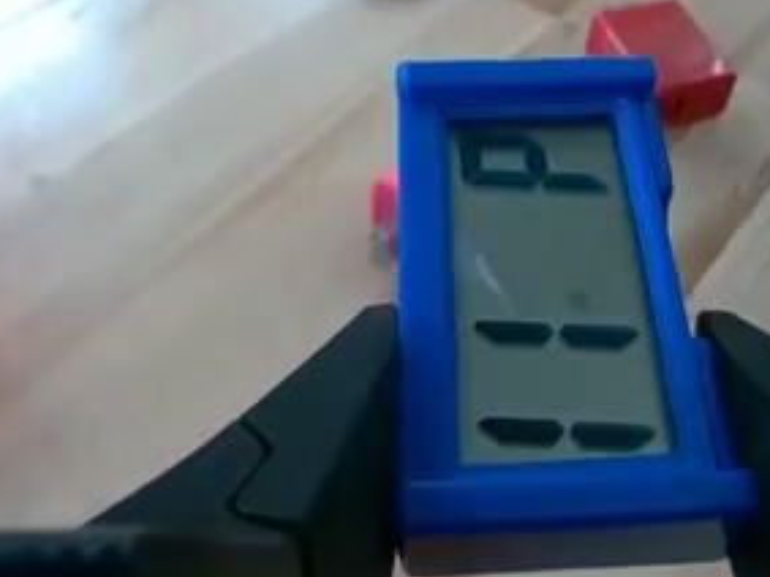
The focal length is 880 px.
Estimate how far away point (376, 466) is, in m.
0.079
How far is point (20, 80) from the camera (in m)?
0.381
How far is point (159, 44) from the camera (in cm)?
40.3
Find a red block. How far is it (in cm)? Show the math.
Location: (651, 31)
Edges: (613, 9), (719, 111)
Span in pixels = sqrt((719 - 613)^2 + (111 - 9)^2) = 147 px
Physical span ≈ 6.6 cm
Distance from the camera = focal length * physical span / span in pixels = 880 * 6.6 / 147 = 39.5 cm
